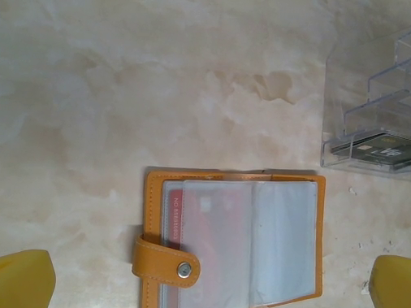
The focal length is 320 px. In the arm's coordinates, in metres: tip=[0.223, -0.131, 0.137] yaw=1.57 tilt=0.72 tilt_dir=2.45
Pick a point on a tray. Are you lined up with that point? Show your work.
Tray: pixel (394, 101)
Spot straight below the gripper: (115, 220)
Error right in the image ≈ 0.195 m
Error up in the image ≈ 0.087 m
Image right, in the arm's axes = (cos(yaw), sin(yaw)) = (cos(1.57), sin(1.57)) = (0.001, 1.000)
Image up, in the arm's axes = (-sin(yaw), cos(yaw)) = (-1.000, 0.001)
Move = error right × image right + error up × image up = 0.195 × (0.001, 1.000) + 0.087 × (-1.000, 0.001) = (-0.087, 0.195) m
Target = tip + move = (0.223, -0.131) + (-0.087, 0.195) = (0.136, 0.064) m
Distance to move = √((-0.087)² + 0.195²) = 0.214 m
Lined up (within 0.02 m)? 0.214 ≥ 0.02, so no
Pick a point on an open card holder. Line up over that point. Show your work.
Open card holder: pixel (231, 251)
Spot straight below the gripper: (115, 220)
Error right in the image ≈ 0.081 m
Error up in the image ≈ -0.026 m
Image right, in the arm's axes = (cos(yaw), sin(yaw)) = (cos(1.57), sin(1.57)) = (0.001, 1.000)
Image up, in the arm's axes = (-sin(yaw), cos(yaw)) = (-1.000, 0.001)
Move = error right × image right + error up × image up = 0.081 × (0.001, 1.000) + (-0.026) × (-1.000, 0.001) = (0.026, 0.081) m
Target = tip + move = (0.223, -0.131) + (0.026, 0.081) = (0.249, -0.050) m
Distance to move = √(0.026² + 0.081²) = 0.085 m
Lined up already (within 0.02 m)? 0.085 ≥ 0.02, so no
